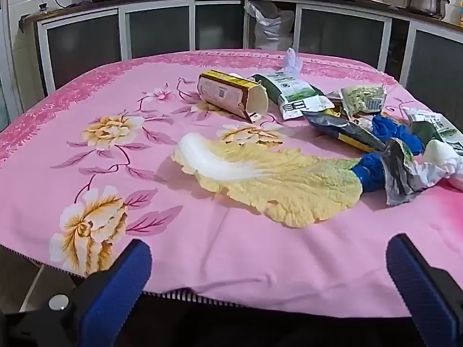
Input: How wide should I open the fingers to get around the open yellow carton?
a: 56 mm b: 83 mm
Output: a
Input: What's the range from the camera to the open yellow carton?
a: 191 mm b: 416 mm
Output: b
Input: How far do you reckon the open yellow carton seen at (231, 94) is from the yellow cabbage leaf seen at (269, 177)?
a: 178 mm b: 19 mm c: 40 mm d: 84 mm
Output: a
Input: What's the length of the vector from the knotted white wad seen at (459, 168) to the pink flowered tablecloth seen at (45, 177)?
a: 473 mm b: 307 mm
Output: a
